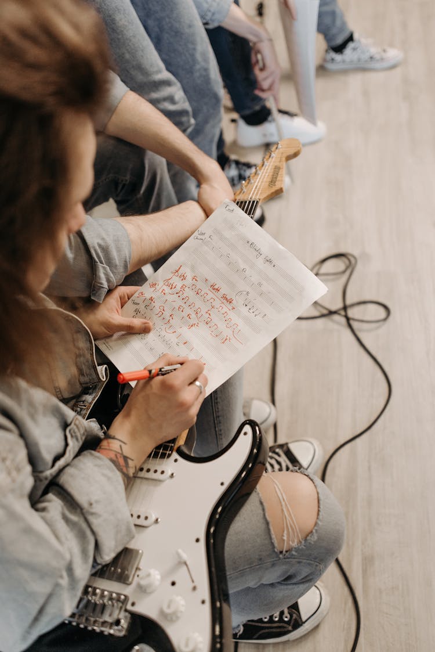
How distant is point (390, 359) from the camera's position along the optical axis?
148 cm

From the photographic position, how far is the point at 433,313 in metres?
1.55

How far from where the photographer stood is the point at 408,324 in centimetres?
154

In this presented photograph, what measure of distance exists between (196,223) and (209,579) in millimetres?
687

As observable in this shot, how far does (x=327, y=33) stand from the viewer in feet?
7.30

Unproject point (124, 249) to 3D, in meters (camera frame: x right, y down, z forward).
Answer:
(-0.18, -0.15, 0.97)

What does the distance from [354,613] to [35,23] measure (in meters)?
1.23

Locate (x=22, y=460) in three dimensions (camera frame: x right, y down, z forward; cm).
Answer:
(-24, 17, 61)

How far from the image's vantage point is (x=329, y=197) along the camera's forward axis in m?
1.91

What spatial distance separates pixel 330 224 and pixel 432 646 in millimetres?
1306

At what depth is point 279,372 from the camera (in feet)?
5.06

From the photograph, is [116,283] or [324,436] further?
[324,436]

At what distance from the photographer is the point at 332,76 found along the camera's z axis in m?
2.32

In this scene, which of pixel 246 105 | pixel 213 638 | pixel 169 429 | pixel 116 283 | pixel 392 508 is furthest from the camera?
pixel 246 105

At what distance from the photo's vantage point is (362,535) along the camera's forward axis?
1.21 metres

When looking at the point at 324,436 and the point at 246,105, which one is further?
the point at 246,105

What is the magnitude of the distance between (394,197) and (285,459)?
3.58ft

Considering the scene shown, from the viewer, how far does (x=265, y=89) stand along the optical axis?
175 cm

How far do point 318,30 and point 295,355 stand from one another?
5.24 ft

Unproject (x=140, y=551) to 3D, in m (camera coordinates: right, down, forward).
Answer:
(-0.11, 0.33, 0.72)

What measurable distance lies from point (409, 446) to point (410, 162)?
115 centimetres

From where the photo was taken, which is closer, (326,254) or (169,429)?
(169,429)

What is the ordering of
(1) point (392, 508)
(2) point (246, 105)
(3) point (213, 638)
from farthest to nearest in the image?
(2) point (246, 105) → (1) point (392, 508) → (3) point (213, 638)
